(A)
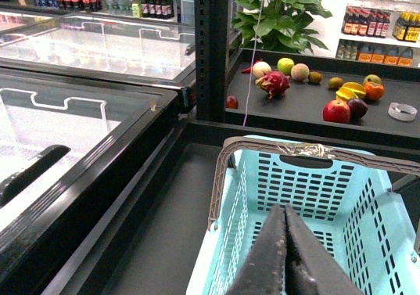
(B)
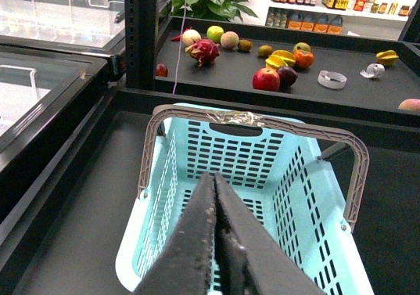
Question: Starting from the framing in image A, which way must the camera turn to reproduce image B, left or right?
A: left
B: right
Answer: B

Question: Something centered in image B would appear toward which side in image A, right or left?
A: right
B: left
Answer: A

